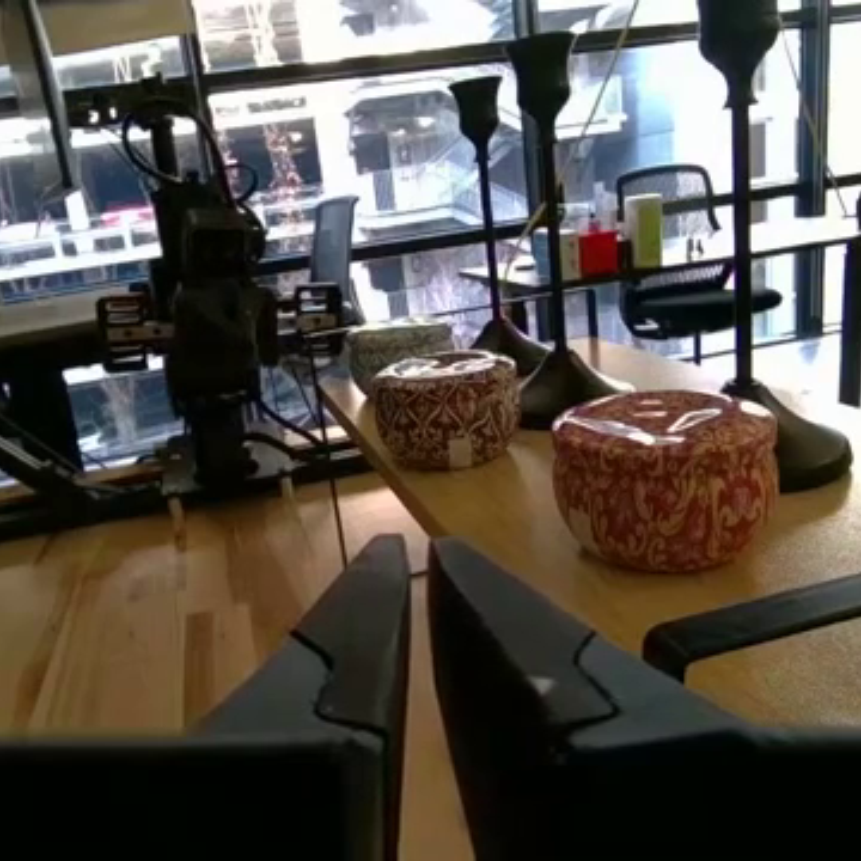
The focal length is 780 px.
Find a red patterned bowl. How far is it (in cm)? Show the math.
Pixel: (666, 479)
Edge pixels: (556, 481), (778, 481)
Size in pixels = 778 - 556 = 222 px
True size ≈ 6.2 cm
Distance = focal length · true size / size in pixels = 780 · 6.2 / 222 = 21.8 cm
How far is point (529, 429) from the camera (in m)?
0.366
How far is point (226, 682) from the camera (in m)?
0.470
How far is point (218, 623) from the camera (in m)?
0.541
